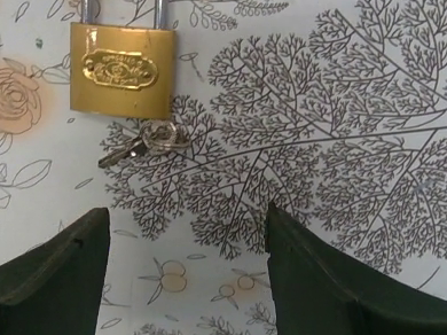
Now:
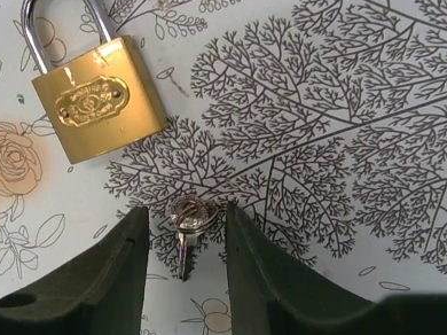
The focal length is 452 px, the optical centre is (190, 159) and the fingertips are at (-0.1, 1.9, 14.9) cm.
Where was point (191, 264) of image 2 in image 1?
[164, 228]
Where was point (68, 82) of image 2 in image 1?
[107, 43]
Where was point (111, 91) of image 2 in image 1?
[143, 70]
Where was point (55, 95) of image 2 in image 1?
[89, 49]
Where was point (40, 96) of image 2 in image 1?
[72, 44]
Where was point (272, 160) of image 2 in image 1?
[259, 151]
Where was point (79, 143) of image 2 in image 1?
[91, 98]
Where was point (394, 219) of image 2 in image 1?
[342, 218]
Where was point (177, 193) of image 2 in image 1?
[168, 163]
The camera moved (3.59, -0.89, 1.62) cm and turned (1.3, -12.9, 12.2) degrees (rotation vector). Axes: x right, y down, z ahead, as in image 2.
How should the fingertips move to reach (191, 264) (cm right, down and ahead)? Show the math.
Same point in image 1: (164, 228)
Lens distortion: small
Without the rotation = (164, 228) rotated by (-1.3, 12.9, -12.2) degrees = (283, 233)
Disparity in x = 283 − 191 = 92 px
Pixels from centre = 283 − 190 = 93 px
Depth = (focal length × move right − pixels from centre × move ahead) ÷ disparity = (452 × 3.59 − 93 × 1.62) ÷ 92 = (1622.68 − 150.66) ÷ 92 = 1472.02 ÷ 92 = 16.0 cm
Right of the camera = (x − centre x) × depth ÷ focal length = (191 − 190) × 16.0 ÷ 452 = 0.0 cm
Down from the camera = (y − centre y) × depth ÷ focal length = (264 − 159) × 16.0 ÷ 452 = 3.7 cm
Offset = (right, down, depth) − fingertips = (0.0, 3.7, 16.0) − (-0.1, 1.9, 14.9) = (0.1, 1.8, 1.1) cm
Between the fingers? no
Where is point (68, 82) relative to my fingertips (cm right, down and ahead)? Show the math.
Same point in image 1: (107, 43)
Lens distortion: small
Without the rotation = (107, 43) rotated by (-1.3, 12.9, -12.2) degrees = (188, 65)
Disparity in x = 188 − 68 = 120 px
Pixels from centre = 188 − 190 = -2 px
Depth = (focal length × move right − pixels from centre × move ahead) ÷ disparity = (452 × 3.59 − (-2) × 1.62) ÷ 120 = (1622.68 − (-3.24)) ÷ 120 = 1625.92 ÷ 120 = 13.5 cm
Right of the camera = (x − centre x) × depth ÷ focal length = (68 − 190) × 13.5 ÷ 452 = -3.6 cm
Down from the camera = (y − centre y) × depth ÷ focal length = (82 − 159) × 13.5 ÷ 452 = -2.3 cm
Offset = (right, down, depth) − fingertips = (-3.6, -2.3, 13.5) − (-0.1, 1.9, 14.9) = (-3.5, -4.2, -1.4) cm
Between the fingers? no
